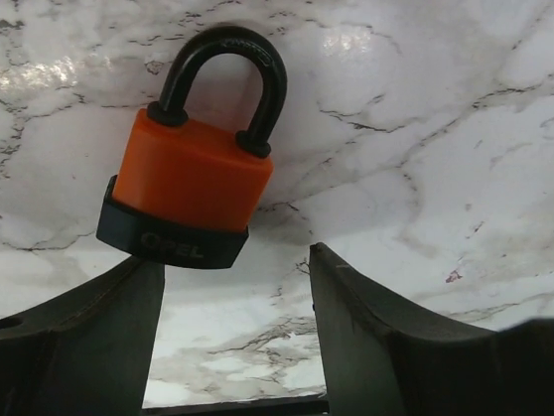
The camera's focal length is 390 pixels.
The z-distance from the camera to the orange padlock is 4 inches.
End to end, the orange padlock spans about 3 inches.
